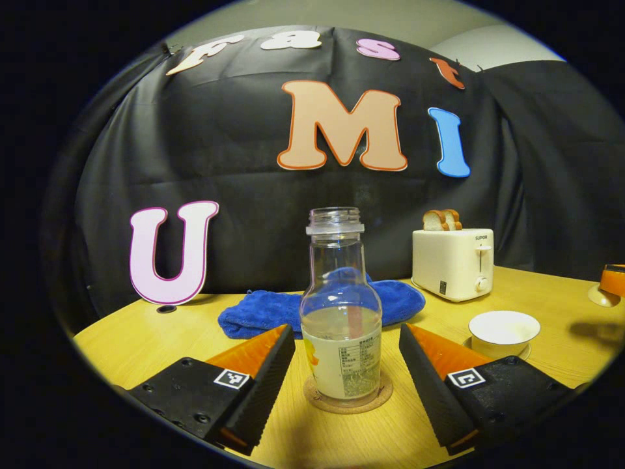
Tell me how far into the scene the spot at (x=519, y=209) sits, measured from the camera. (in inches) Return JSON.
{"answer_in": 24.2}
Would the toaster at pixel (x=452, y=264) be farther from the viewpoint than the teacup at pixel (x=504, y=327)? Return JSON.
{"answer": true}
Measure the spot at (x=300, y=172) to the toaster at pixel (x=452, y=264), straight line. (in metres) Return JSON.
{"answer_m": 0.442}
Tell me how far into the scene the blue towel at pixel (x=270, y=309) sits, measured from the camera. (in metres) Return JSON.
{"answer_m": 0.334}
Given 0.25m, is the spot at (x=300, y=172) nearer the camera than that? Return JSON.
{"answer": false}
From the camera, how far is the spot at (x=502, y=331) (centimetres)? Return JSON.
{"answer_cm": 13.3}
